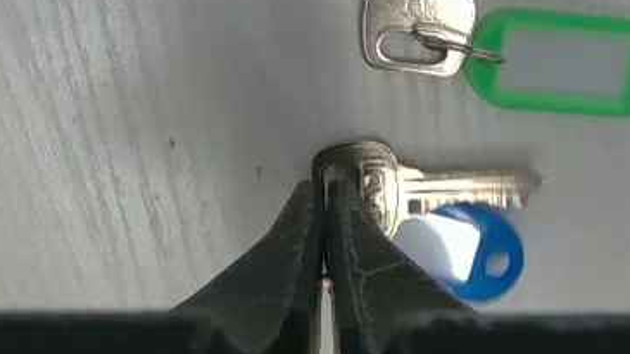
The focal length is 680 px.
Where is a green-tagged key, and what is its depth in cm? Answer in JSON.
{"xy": [567, 63], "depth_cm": 14.8}
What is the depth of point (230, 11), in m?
0.142
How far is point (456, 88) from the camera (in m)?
0.150
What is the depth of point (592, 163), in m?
0.158
